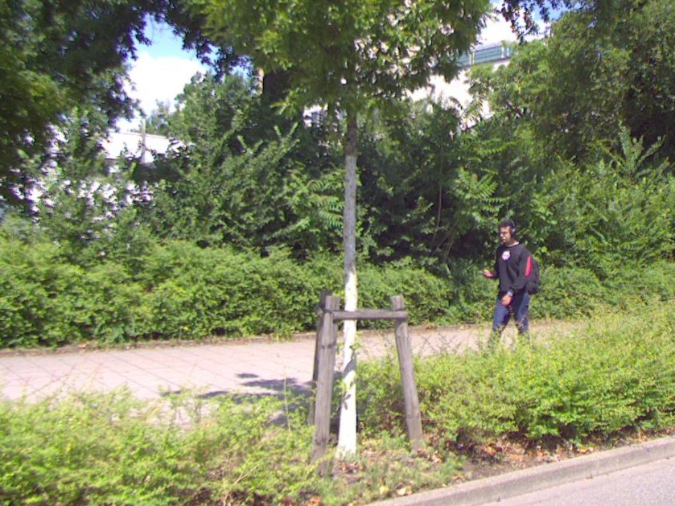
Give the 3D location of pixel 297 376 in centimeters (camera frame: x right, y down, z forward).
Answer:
(-41, 125, 852)

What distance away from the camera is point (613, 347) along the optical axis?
6382 millimetres

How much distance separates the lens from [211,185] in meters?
12.5

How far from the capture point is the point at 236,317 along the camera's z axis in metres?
11.4

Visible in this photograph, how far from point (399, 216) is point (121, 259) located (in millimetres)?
4559

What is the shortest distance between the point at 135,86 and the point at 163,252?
73.9ft

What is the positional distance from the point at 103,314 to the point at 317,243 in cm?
337

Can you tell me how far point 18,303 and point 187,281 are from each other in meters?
2.16

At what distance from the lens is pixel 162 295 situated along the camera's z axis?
415 inches

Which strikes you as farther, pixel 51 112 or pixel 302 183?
pixel 51 112

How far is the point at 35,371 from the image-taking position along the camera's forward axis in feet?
28.2

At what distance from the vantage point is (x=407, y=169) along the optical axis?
15.4 metres

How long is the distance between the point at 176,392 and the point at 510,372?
3.21 meters

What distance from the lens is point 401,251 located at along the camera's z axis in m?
13.8

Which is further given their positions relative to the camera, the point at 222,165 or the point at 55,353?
the point at 222,165

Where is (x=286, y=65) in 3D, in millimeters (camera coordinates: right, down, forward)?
(-336, -1222, 5488)

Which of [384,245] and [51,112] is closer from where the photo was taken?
[384,245]

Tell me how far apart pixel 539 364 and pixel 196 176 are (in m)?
7.27

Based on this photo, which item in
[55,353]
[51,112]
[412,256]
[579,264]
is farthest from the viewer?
[51,112]

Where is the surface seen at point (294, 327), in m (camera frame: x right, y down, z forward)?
(-0.60, 1.03, 11.66)

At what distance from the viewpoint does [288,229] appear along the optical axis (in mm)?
12149

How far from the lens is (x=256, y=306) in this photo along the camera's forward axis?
11.4 m

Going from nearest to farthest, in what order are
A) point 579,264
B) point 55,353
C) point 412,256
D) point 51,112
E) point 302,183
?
point 55,353
point 302,183
point 412,256
point 579,264
point 51,112
